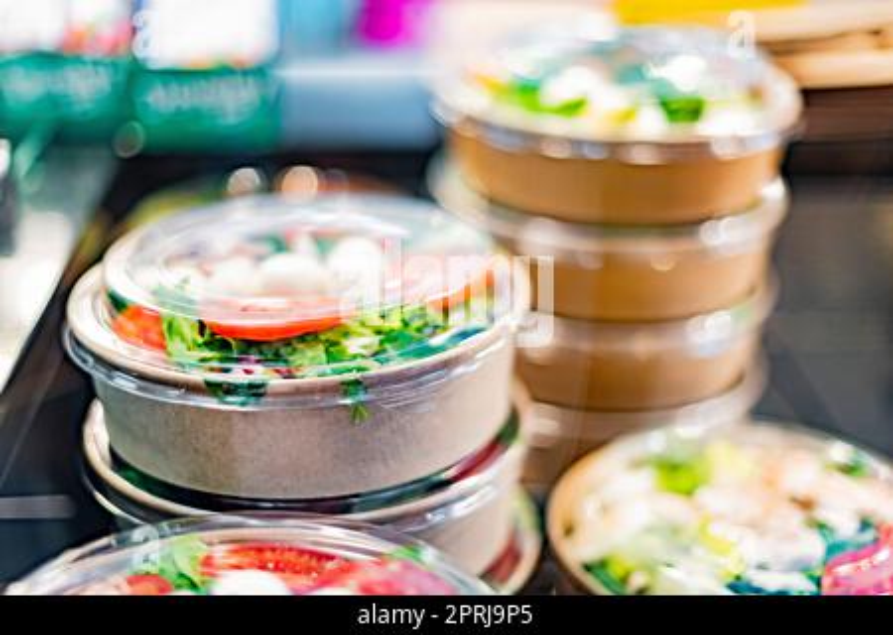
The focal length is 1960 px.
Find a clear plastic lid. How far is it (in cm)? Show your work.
Pixel: (251, 562)
Opposite edges: (8, 590), (481, 582)
Size in the image = sqrt((481 - 8)^2 + (590 - 582)^2) = 473 px
True size: about 15.0 cm
Depth = focal length * true size / size in the image = 1960 * 15.0 / 473 = 62.2 cm
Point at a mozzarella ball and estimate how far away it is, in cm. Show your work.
Pixel: (356, 260)
Opposite edges: (326, 260), (383, 262)
Size in the image = sqrt((383 - 326)^2 + (262 - 260)^2) = 57 px
True size: about 2.1 cm
Depth = focal length * true size / size in the image = 1960 * 2.1 / 57 = 72.2 cm
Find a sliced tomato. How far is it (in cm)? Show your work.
Pixel: (272, 562)
Opposite edges: (203, 558), (340, 566)
Size in the image = sqrt((340 - 203)^2 + (566 - 558)^2) = 137 px
True size: about 4.4 cm
Depth = focal length * true size / size in the image = 1960 * 4.4 / 137 = 62.9 cm
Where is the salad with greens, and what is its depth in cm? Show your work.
Pixel: (270, 570)
Opposite edges: (76, 590), (457, 590)
Size in the image = 457 - 76 = 381 px
True size: about 12.0 cm
Depth = focal length * true size / size in the image = 1960 * 12.0 / 381 = 61.7 cm
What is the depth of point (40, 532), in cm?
66.2
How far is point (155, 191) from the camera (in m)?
0.960
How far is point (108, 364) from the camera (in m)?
0.668
